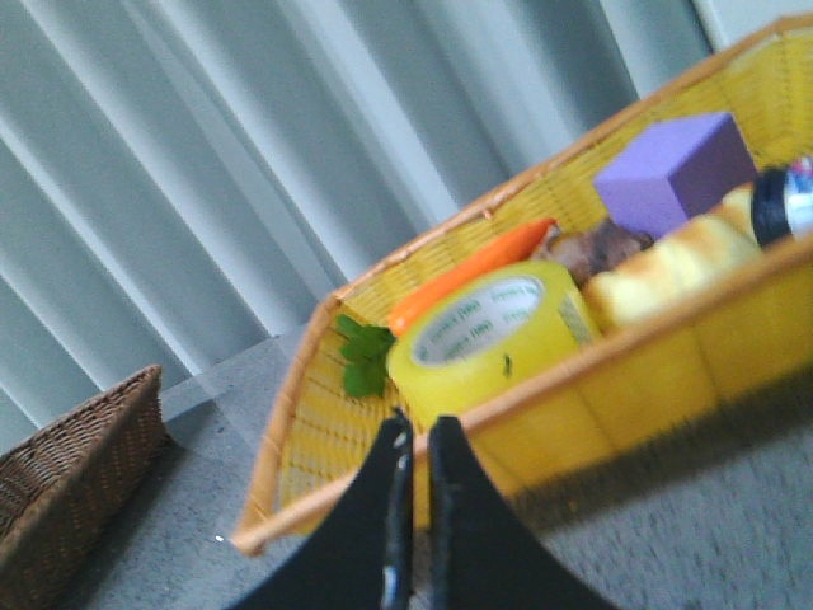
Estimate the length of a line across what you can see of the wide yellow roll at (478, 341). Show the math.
Actual size ≈ 10.4 cm
Edges: (396, 385), (577, 289)
Size in the image = sqrt((577 - 396)^2 + (385 - 289)^2) = 205 px
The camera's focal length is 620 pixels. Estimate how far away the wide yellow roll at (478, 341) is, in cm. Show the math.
Depth = focal length * actual size / size in the image = 620 * 10.4 / 205 = 31.5 cm
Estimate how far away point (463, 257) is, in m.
0.492
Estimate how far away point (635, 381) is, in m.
0.230
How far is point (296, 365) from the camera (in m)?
0.407
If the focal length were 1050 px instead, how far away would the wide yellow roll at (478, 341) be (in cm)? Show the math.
Depth = focal length * actual size / size in the image = 1050 * 10.4 / 205 = 53.3 cm
